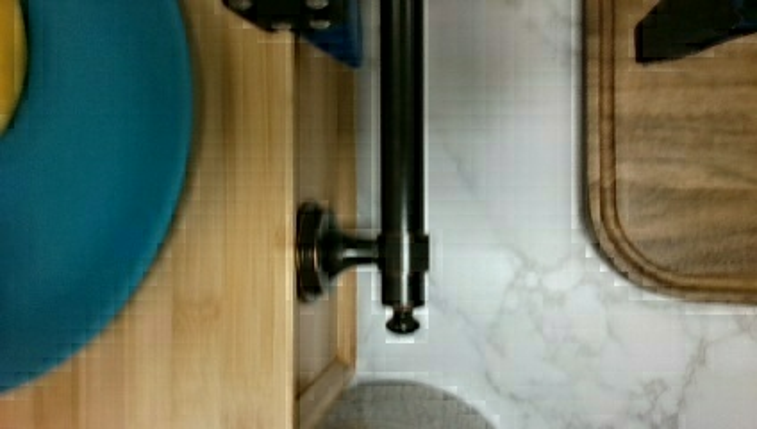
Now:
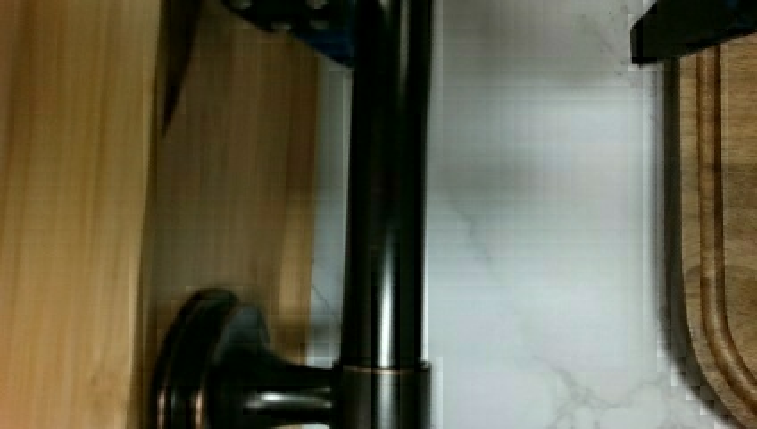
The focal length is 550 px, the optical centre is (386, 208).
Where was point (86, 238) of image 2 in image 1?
[267, 170]
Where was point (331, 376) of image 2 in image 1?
[376, 242]
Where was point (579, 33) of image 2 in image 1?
[526, 30]
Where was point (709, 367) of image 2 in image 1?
[605, 240]
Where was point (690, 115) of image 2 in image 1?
[594, 83]
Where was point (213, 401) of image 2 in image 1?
[320, 256]
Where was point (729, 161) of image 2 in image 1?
[619, 113]
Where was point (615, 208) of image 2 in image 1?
[550, 147]
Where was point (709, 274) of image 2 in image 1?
[606, 185]
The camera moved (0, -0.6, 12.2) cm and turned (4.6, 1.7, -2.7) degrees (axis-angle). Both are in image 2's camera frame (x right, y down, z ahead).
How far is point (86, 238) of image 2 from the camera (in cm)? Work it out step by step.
In image 1: (267, 170)
Lens distortion: small
With the camera's turn undone = (267, 170) rotated by (-4.6, -1.7, 2.7) degrees = (251, 208)
Shift in x = 251 - 86 = 165 px
Pixels from centre = 251 - 386 = -135 px
Depth = (focal length * move right - pixels from centre * move ahead) / shift = (550 * 0 - (-135) * 12.2) / 165 = (0 - (-1647)) / 165 = 1647 / 165 = 10.0 cm
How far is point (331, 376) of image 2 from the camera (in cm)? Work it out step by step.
In image 1: (376, 242)
Lens distortion: small
With the camera's turn undone = (376, 242) rotated by (-4.6, -1.7, 2.7) degrees = (357, 286)
Shift in y = 286 - 376 = -90 px
Pixels from centre = 286 - 208 = 78 px
Depth = (focal length * move down - pixels from centre * move ahead) / shift = (550 * (-0.6) - 78 * 12.2) / (-90) = (-330 - 951.6) / (-90) = -1281.6 / (-90) = 14.2 cm
